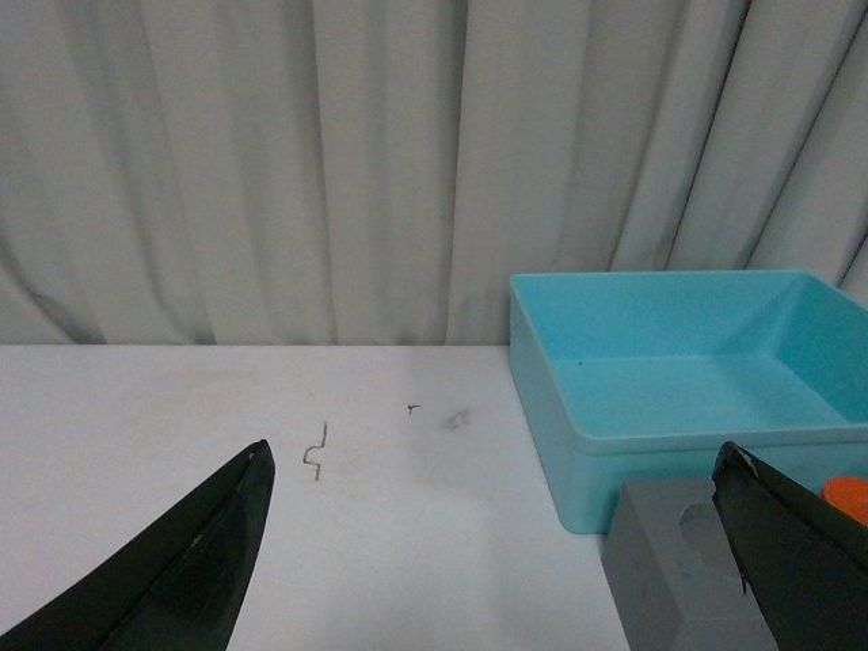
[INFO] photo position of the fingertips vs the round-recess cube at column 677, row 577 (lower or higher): Higher.
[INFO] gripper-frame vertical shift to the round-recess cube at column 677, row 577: 0.18 metres down.
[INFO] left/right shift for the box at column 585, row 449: 0.09 metres right.
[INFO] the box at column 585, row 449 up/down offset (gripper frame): 0.17 metres down.
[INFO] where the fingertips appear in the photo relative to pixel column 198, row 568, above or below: Above.
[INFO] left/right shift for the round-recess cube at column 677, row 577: 0.12 metres right.
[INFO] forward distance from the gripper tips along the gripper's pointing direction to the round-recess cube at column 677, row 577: 0.10 metres.
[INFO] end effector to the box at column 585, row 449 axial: 0.18 metres.
